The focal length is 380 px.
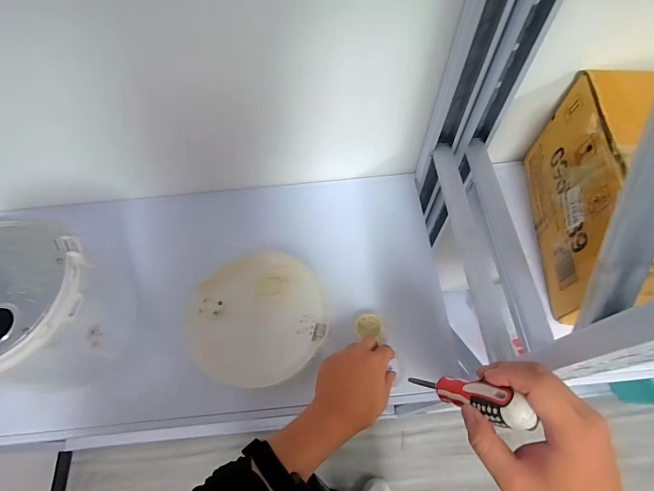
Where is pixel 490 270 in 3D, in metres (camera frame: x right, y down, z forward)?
(0.238, 0.037, 0.548)

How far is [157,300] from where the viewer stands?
2.102 ft

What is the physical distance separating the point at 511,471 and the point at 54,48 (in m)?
1.458

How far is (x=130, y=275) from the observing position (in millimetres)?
635

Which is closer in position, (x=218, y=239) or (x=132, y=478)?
(x=218, y=239)

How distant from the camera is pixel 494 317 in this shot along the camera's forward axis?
1.700 ft

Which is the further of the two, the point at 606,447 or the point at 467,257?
the point at 467,257

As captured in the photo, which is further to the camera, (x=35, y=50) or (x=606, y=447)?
(x=35, y=50)

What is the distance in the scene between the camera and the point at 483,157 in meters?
0.631

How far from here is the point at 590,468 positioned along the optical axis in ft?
0.859

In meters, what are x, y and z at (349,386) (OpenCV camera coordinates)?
(0.027, 0.169, 0.452)

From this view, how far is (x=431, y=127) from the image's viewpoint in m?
0.618

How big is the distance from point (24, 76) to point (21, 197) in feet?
1.172

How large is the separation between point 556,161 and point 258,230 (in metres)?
0.533

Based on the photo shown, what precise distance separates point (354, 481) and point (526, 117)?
1265 mm

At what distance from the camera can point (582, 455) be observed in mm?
260

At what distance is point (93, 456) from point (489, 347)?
1.747m

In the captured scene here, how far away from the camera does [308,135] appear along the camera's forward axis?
2.533 ft

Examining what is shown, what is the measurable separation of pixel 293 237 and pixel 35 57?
100.9 cm

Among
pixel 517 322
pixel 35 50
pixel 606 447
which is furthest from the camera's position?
pixel 35 50

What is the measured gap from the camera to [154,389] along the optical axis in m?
0.614

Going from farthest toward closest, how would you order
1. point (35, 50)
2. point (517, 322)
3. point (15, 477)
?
point (15, 477) → point (35, 50) → point (517, 322)

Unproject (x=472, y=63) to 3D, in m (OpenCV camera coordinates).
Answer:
(0.200, -0.249, 0.516)
